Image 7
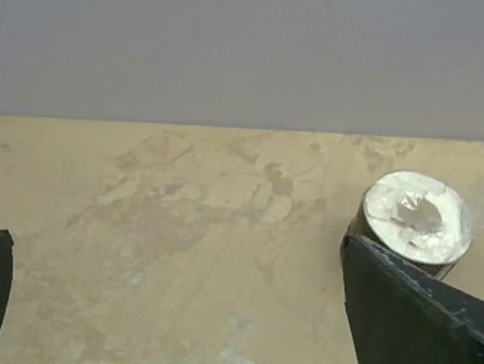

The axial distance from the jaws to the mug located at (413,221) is twenty-one centimetres.
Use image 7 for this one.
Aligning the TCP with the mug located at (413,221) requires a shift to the right.
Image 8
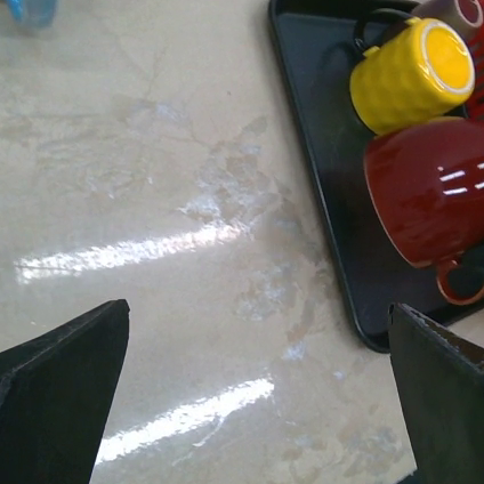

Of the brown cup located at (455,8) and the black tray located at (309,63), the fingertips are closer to the black tray.
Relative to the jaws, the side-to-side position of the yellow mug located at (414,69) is twelve centimetres right.
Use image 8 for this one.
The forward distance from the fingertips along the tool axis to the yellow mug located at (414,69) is twenty-eight centimetres.
